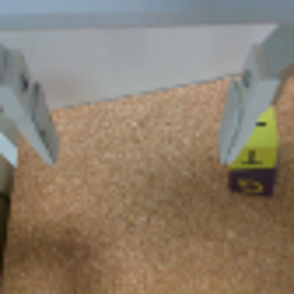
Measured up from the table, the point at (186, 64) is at 2.7 cm.
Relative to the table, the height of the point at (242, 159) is 5.1 cm.
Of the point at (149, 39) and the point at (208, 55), the point at (149, 39) is higher.
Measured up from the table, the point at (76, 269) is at 0.0 cm.
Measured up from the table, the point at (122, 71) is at 3.2 cm.
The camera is 29.8 cm above the table.
